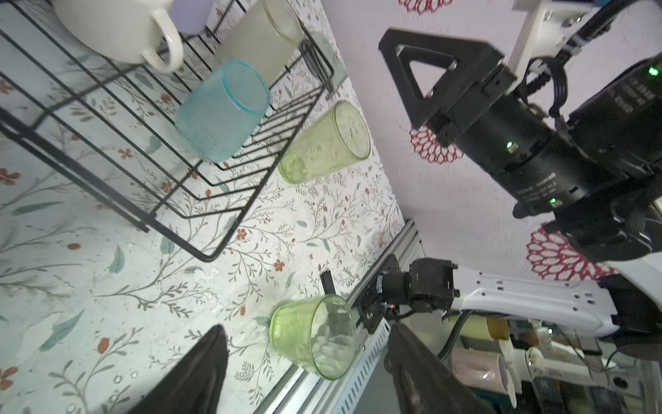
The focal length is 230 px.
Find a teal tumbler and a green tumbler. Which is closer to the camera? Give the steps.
Teal tumbler: pixel (221, 112), depth ≈ 22.4 cm
Green tumbler: pixel (304, 334), depth ≈ 25.2 cm
Compare the depths: 22.4 < 25.2
Answer: teal tumbler
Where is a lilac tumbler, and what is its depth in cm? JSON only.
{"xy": [187, 16], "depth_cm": 28.3}
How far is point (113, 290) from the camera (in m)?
0.215
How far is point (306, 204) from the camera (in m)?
0.423
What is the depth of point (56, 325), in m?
0.186
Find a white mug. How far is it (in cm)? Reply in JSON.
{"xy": [120, 28], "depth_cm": 20.9}
